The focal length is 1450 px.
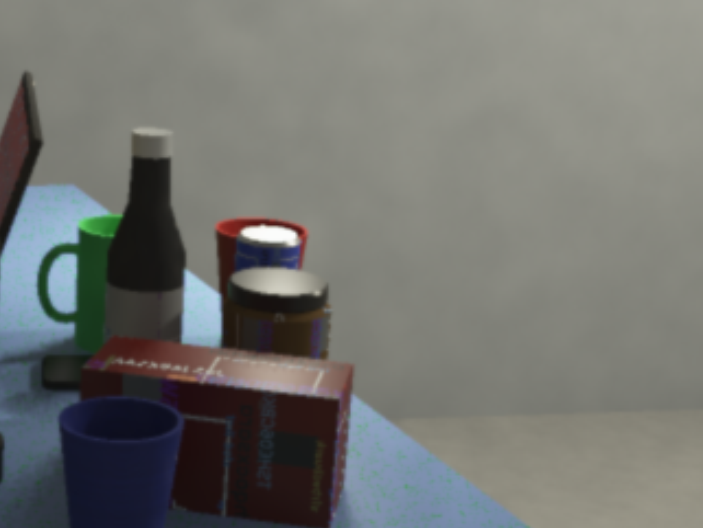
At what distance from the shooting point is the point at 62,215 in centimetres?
176.6

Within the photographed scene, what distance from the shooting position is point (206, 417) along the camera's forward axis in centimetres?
96.5

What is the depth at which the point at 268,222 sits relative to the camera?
1350mm

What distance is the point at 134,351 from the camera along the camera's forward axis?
100.8 centimetres

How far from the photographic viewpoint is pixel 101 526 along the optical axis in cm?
87.3

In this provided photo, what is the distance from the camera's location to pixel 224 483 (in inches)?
38.37

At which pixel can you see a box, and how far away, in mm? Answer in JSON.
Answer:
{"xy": [241, 426], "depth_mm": 963}

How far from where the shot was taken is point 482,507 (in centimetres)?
103.3

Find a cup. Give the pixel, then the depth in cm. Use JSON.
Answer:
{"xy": [119, 480], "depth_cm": 86.1}

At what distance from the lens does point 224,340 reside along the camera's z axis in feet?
3.601
